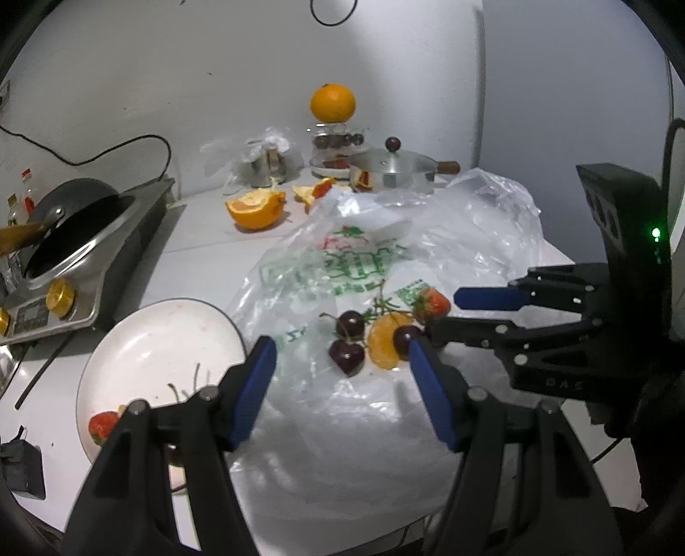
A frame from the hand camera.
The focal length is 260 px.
point (x=242, y=126) / the tabletop at (x=205, y=256) distance: 38.1cm
the tabletop at (x=205, y=256) depth: 34.2cm
range to point (x=144, y=382): 17.4cm
camera range to point (x=256, y=75): 46.0cm
direct distance point (x=318, y=132)–point (x=393, y=232): 36.1cm
